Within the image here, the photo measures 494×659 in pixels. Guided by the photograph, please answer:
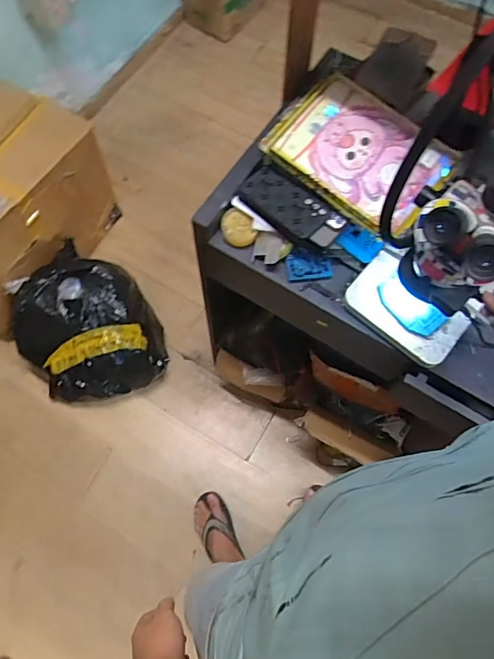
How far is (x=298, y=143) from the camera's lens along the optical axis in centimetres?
80.4

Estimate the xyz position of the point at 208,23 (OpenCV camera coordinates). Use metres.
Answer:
(-0.165, -1.329, 2.081)

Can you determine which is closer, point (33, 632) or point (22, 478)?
point (33, 632)

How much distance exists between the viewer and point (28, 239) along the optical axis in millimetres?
1412

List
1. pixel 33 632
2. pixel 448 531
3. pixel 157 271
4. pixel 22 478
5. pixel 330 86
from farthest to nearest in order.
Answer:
pixel 157 271
pixel 22 478
pixel 33 632
pixel 330 86
pixel 448 531

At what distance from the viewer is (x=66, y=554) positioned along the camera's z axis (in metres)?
1.37

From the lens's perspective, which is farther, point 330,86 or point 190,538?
point 190,538

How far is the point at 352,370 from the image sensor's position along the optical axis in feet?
3.66

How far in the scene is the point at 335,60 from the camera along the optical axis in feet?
3.14

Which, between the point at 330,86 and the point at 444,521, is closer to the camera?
the point at 444,521

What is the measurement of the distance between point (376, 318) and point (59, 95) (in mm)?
1654

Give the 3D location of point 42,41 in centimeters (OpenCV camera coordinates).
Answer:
(-68.3, -96.2, 159.8)

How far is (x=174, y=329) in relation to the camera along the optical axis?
1.63m

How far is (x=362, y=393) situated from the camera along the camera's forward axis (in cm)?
118.1

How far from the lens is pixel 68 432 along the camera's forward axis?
1498 mm

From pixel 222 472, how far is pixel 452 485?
127.8 centimetres

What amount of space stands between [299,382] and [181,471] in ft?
1.55

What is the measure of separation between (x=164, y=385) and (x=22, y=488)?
1.697 feet

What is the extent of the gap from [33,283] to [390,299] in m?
1.05

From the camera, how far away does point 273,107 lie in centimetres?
196.3

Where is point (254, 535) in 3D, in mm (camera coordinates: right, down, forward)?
(21, 607, 1411)

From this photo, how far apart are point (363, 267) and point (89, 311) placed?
0.84 metres

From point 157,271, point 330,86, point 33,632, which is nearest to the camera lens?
point 330,86
